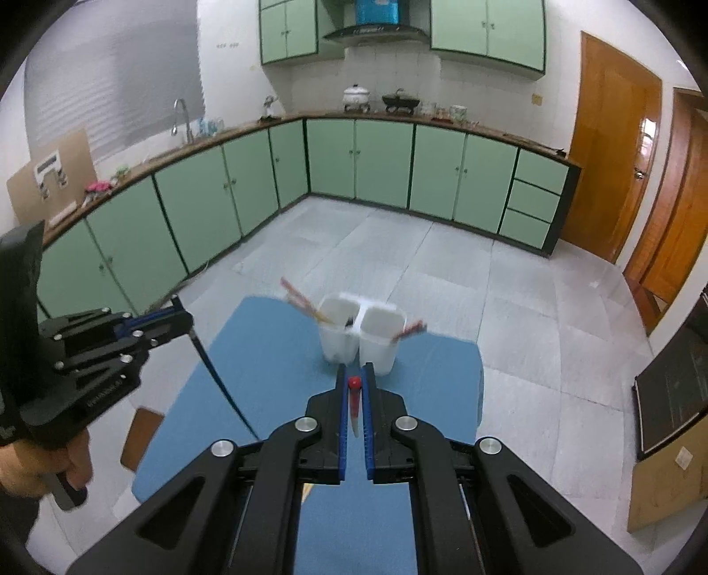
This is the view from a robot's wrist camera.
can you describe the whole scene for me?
it's a kitchen with light green cabinets along two walls and a pale tiled floor, seen through a wide-angle lens. a white holder with two compartments sits on a blue surface in the middle, with black gripper jaws in front of it. another black gripper device is held by a hand on the left, and there are wooden doors on the right.
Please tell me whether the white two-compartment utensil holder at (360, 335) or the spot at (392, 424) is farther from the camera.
white two-compartment utensil holder at (360, 335)
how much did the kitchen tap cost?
can't tell from a photo
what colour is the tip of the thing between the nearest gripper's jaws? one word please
red
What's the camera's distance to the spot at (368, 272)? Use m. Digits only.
1.56
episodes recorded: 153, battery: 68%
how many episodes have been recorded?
153 episodes
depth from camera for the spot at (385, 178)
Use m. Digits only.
1.96
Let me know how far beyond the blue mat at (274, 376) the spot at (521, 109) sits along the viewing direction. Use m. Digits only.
0.95
